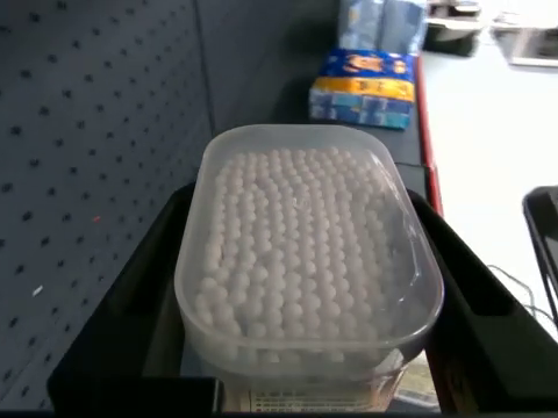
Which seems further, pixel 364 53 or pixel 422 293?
pixel 364 53

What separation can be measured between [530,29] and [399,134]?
2755 mm

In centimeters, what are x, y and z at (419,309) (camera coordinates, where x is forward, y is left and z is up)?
(9.0, -3.2, -2.3)

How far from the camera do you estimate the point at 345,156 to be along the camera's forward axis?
0.433ft

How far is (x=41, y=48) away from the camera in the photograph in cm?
24.0

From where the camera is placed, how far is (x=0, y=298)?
0.762 ft

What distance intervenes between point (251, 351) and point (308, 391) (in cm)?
1.8

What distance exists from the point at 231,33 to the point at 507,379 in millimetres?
590

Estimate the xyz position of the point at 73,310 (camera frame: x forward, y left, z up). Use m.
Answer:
(0.294, 0.161, -0.080)

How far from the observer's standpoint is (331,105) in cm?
56.2

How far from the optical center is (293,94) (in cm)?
63.8

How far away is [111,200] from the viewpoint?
12.76 inches

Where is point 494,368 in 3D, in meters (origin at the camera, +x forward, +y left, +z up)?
(0.073, -0.041, -0.030)

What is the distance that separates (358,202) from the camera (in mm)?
116

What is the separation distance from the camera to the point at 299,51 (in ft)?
2.52

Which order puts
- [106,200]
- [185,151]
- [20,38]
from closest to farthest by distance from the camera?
[20,38]
[106,200]
[185,151]

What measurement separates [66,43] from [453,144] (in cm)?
185.8

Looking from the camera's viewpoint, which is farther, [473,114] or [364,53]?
[473,114]

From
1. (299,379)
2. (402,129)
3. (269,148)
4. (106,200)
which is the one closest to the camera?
(299,379)

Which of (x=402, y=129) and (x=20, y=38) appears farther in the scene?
(x=402, y=129)

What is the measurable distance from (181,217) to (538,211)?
593 mm

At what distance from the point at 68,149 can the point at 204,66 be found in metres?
0.26

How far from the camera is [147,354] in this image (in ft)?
0.25
